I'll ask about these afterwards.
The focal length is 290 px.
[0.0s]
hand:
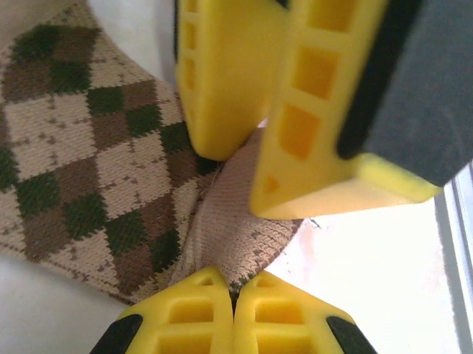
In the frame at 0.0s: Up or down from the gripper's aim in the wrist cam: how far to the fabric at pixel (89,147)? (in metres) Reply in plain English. To line the gripper up with the fabric at pixel (89,147) in its own frame, it must move 0.039m up.
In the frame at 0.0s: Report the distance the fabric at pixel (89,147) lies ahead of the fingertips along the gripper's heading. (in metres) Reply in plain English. Moving straight along its axis, the tool tip reaches the level of the fabric at pixel (89,147) after 0.022m.
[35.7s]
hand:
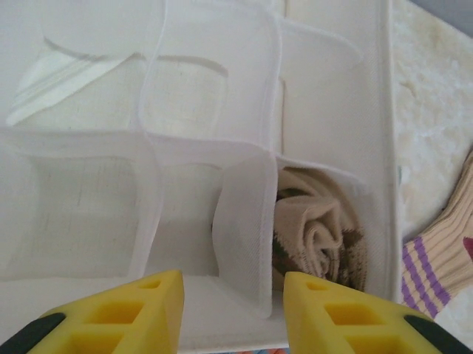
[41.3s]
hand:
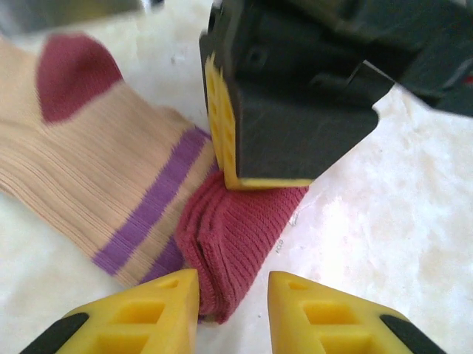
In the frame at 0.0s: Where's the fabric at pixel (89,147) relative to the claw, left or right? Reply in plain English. The side of the gripper that the fabric at pixel (89,147) is on is the left.
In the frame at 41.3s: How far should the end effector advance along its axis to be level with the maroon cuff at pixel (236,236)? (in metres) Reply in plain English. Depth-wise, along the approach, the maroon cuff at pixel (236,236) lies in front of the fingers by 0.030m.
